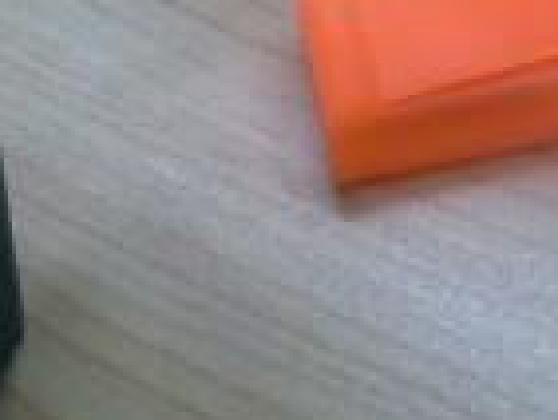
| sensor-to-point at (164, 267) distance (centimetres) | 10 |
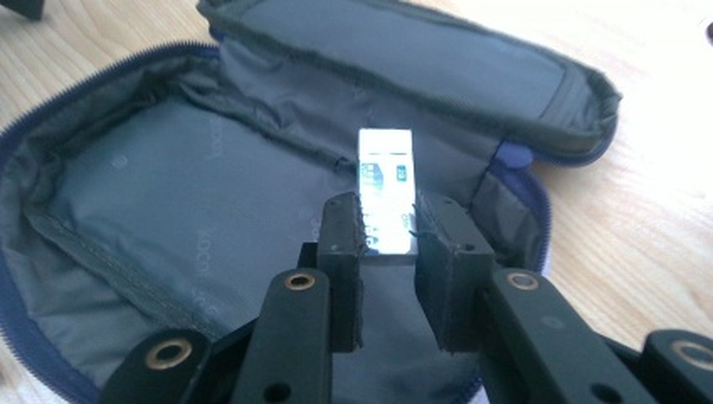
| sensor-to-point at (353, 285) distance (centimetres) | 8 |
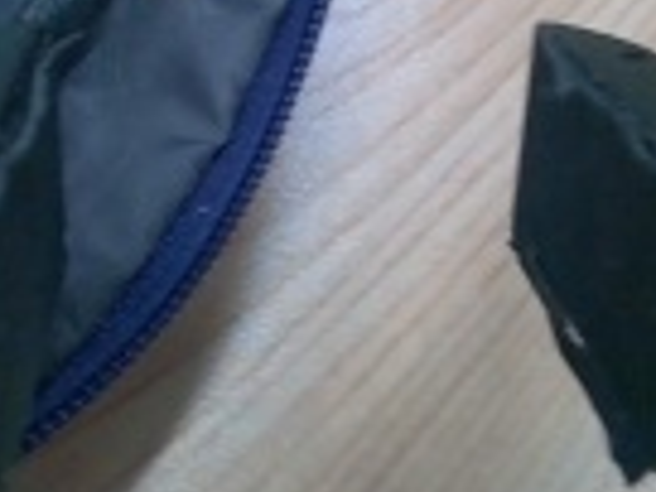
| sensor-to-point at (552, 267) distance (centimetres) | 10 |
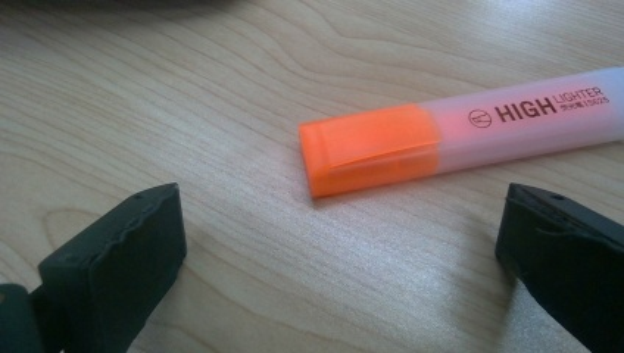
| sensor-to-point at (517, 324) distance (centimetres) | 9 |
